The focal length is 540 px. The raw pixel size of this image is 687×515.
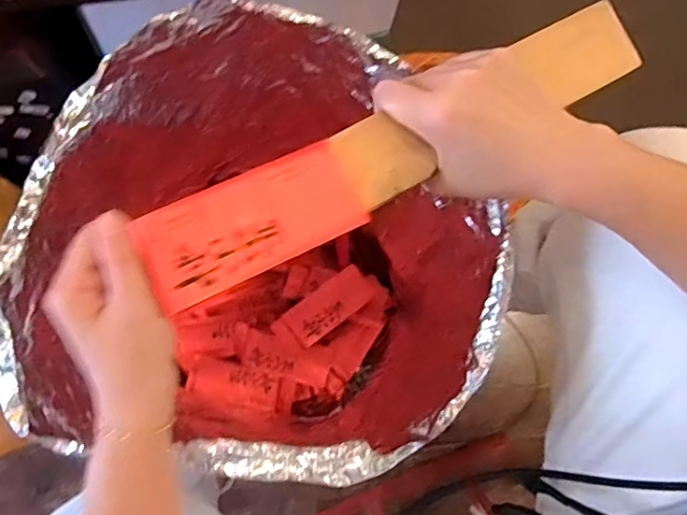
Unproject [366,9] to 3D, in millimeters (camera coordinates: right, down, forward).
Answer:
(24, -269, 589)

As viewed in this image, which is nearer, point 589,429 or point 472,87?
point 472,87

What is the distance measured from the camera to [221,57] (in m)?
0.463

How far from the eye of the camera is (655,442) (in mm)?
425

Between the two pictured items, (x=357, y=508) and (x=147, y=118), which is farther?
(x=357, y=508)

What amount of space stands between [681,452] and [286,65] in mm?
437

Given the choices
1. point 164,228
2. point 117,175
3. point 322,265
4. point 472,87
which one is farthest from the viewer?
point 322,265

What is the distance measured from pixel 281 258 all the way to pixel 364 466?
17.1 centimetres

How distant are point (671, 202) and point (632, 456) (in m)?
0.198

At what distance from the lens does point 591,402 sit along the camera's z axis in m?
0.443

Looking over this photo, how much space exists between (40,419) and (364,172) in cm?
28.2

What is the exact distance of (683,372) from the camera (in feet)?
1.322

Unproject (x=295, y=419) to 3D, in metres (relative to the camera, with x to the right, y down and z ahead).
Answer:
(-0.065, 0.213, 0.716)

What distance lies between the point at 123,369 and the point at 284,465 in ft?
0.463

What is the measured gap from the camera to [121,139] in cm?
45.8

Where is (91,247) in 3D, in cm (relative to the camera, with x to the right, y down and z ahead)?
(-13.5, -0.5, 27.5)

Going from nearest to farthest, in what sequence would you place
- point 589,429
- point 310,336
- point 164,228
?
point 164,228
point 589,429
point 310,336

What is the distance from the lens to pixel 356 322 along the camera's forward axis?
0.747m

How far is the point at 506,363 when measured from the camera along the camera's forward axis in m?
0.884

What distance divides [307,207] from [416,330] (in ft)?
1.309

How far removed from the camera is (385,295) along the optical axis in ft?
2.504

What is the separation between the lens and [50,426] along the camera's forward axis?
36.4 centimetres

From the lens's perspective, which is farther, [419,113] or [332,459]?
[332,459]
